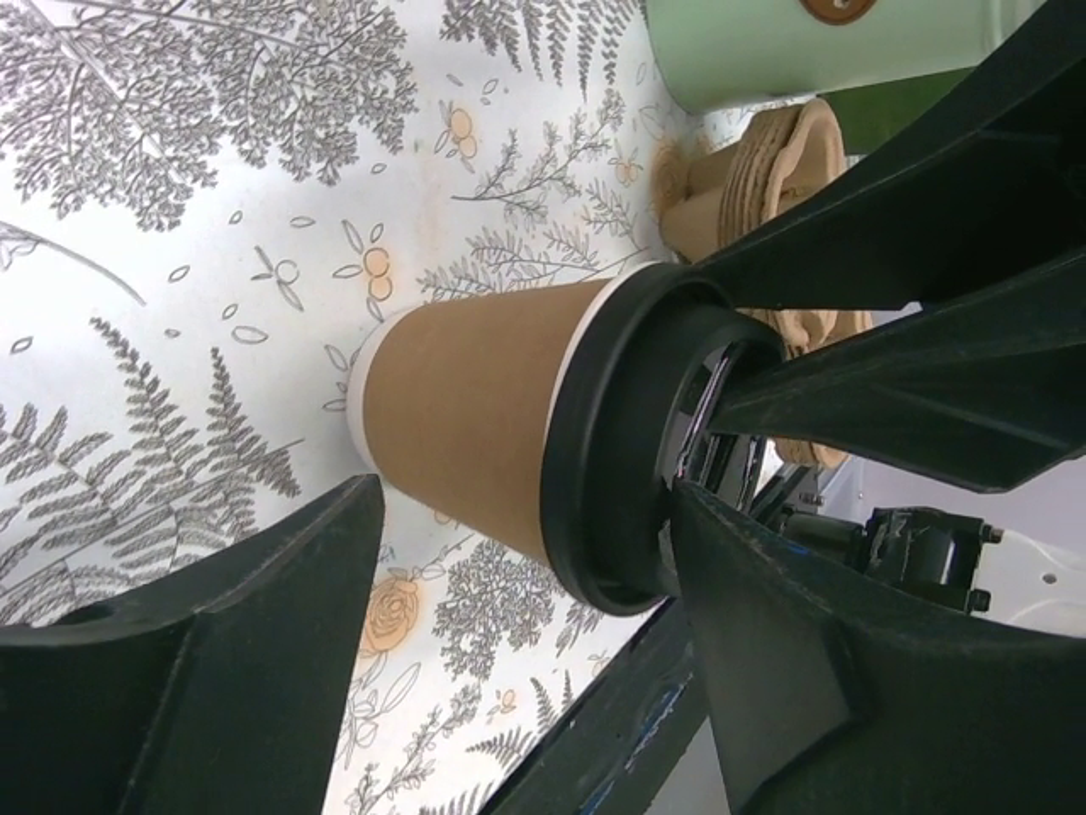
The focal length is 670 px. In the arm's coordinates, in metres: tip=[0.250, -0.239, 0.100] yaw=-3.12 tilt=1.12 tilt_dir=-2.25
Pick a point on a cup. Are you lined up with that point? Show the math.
Cup: pixel (725, 51)
Where the gripper would land if lowered vertically: (523, 494)
Error right in the picture ≈ 0.194 m
Error up in the picture ≈ 0.165 m
Picture right, in the arm's axes = (cos(yaw), sin(yaw)) = (cos(-3.12), sin(-3.12)) = (-1.000, -0.022)
Picture up, in the arm's axes = (-sin(yaw), cos(yaw)) = (0.022, -1.000)
Move = error right * picture right + error up * picture up = 0.194 * (-1.000, -0.022) + 0.165 * (0.022, -1.000) = (-0.190, -0.169) m
New position = tip + move = (0.250, -0.239) + (-0.190, -0.169) = (0.060, -0.408) m
Distance to move = sqrt((-0.190)^2 + (-0.169)^2) = 0.254 m
Lined up (within 0.02 m)? 0.254 >= 0.02, so no
